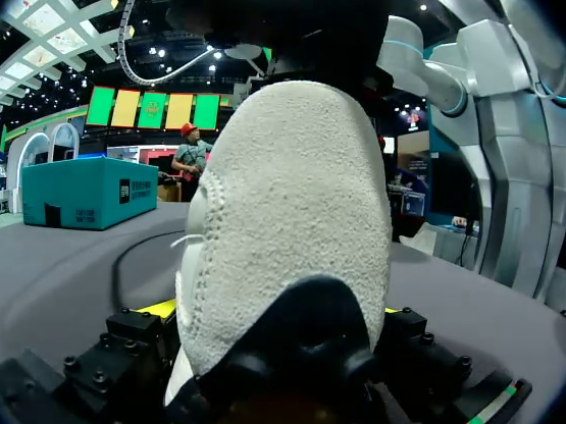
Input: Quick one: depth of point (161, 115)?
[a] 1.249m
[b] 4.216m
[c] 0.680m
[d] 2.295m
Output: [b]
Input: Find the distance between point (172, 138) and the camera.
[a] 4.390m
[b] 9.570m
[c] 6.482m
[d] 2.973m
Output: [a]
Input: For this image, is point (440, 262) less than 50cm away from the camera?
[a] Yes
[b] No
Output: [a]
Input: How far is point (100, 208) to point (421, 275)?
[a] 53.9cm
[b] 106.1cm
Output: [a]
